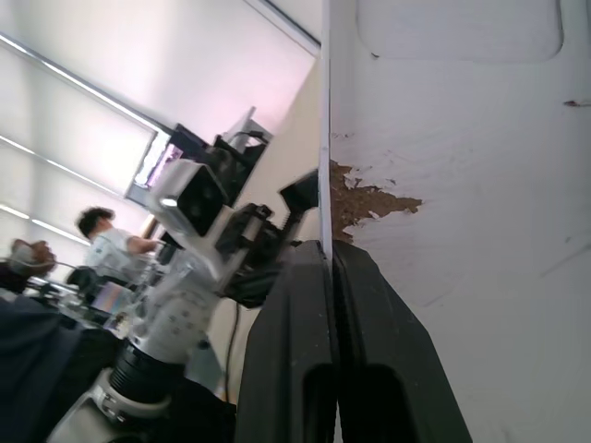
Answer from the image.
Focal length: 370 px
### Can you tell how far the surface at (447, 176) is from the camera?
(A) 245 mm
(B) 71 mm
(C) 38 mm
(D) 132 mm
(D)

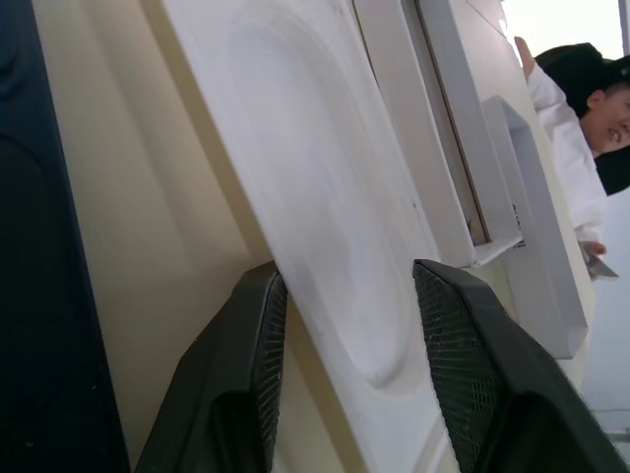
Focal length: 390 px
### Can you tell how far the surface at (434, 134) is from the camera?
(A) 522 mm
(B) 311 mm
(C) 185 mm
(C)

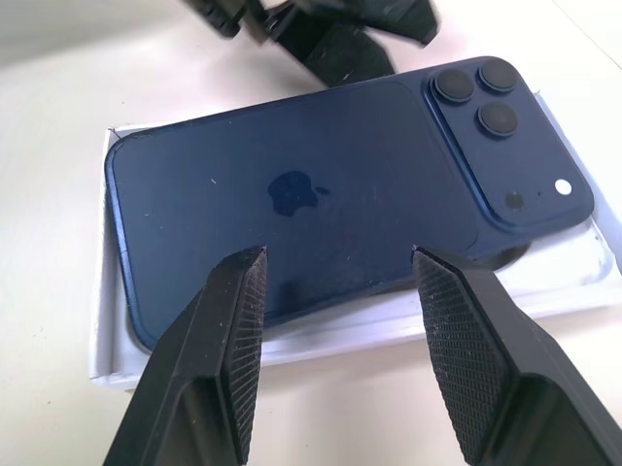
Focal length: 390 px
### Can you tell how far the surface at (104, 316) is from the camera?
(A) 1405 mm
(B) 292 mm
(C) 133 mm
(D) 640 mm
(C)

